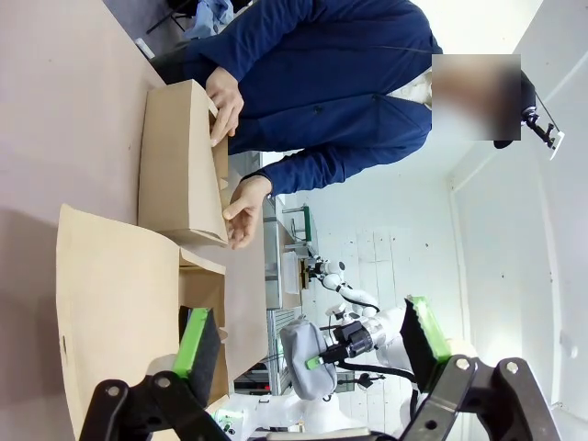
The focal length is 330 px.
Estimate the distance between the camera and point (559, 183). Tell me briefly.
Answer: 81.8 inches or so.
Where along the depth axis is point (363, 99), counting from the camera? Tell me briefly.
Answer: Looks like 28.9 inches.
Can you see whether point (510, 281) or point (395, 71) is farther from the camera? Tell me briefly.
Answer: Point (510, 281).
How far away does point (12, 156) sit from the point where this was shot? Tell me briefly.
Answer: It's roughly 9.2 inches from the lens.
How much extra distance from the camera does point (473, 160) have compared with point (28, 154)? Tell me briefly.
Answer: Estimated 128.7 inches.
